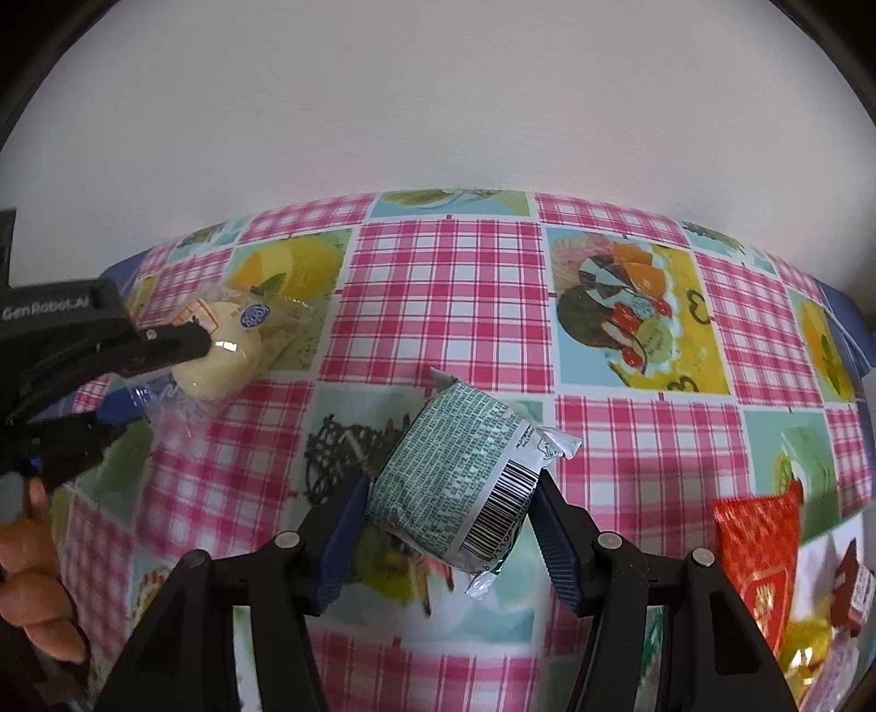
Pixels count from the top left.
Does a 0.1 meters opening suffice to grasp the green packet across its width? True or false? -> true
